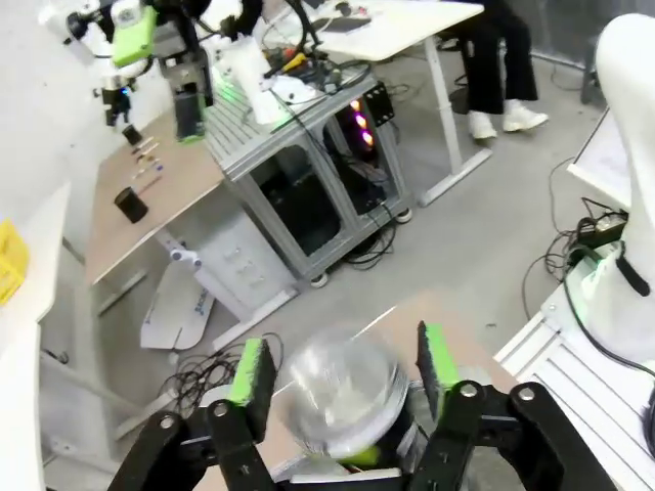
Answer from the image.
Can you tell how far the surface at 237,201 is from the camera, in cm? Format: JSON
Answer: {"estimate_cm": 141.8}
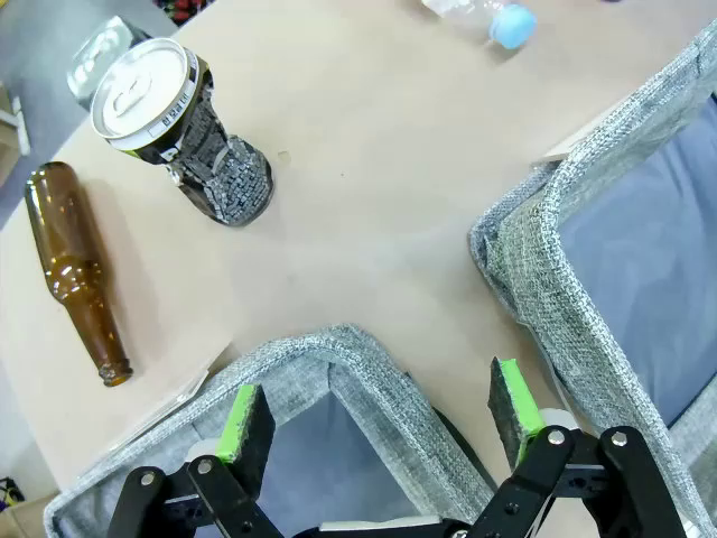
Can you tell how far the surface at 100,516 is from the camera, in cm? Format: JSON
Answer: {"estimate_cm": 21.3}
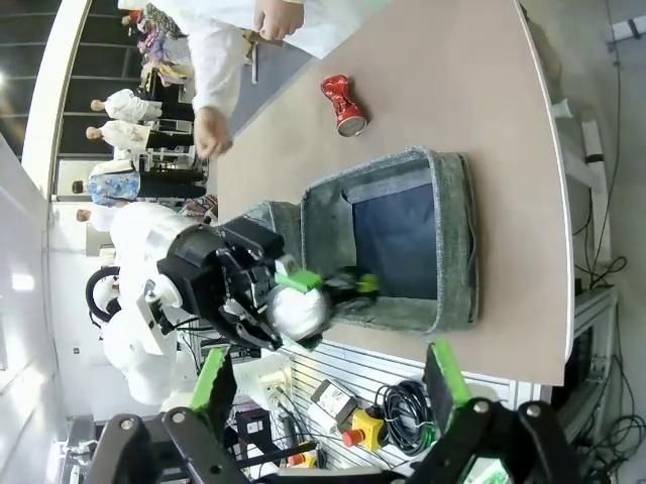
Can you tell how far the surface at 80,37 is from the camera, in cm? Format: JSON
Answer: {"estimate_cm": 485.2}
